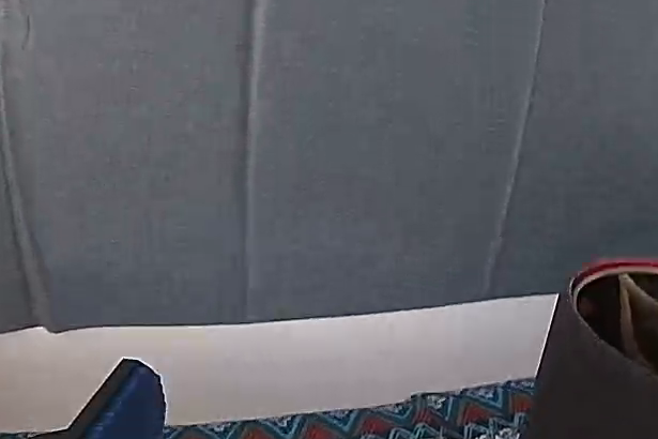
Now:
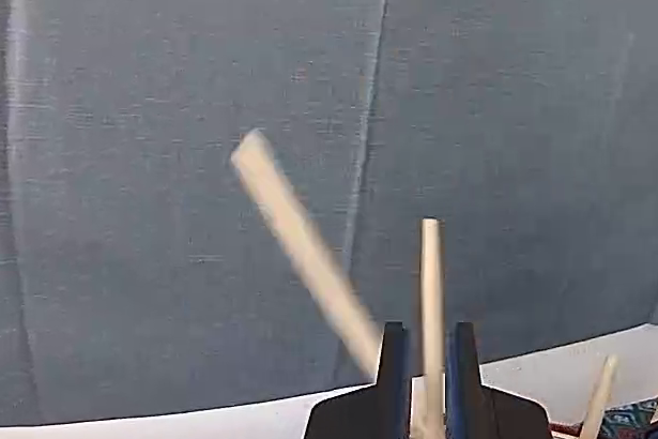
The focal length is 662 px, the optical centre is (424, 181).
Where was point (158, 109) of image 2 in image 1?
[373, 64]
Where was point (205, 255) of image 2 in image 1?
[401, 184]
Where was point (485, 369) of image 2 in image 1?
hidden
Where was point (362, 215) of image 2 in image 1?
[522, 159]
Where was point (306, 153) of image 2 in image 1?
[485, 103]
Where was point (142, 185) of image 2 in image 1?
[356, 125]
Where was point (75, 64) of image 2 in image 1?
[307, 25]
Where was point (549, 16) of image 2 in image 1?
out of view
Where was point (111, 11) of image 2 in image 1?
out of view
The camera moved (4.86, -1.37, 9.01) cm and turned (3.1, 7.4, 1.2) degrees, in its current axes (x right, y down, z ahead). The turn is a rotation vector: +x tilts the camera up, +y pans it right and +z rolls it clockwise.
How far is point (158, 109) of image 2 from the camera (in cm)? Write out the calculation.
Match in image 1: (373, 64)
Lens distortion: too large to triangulate
Depth: about 31.6 cm
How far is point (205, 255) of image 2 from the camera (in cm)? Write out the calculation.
Match in image 1: (401, 184)
Lens distortion: too large to triangulate
Depth: about 35.3 cm
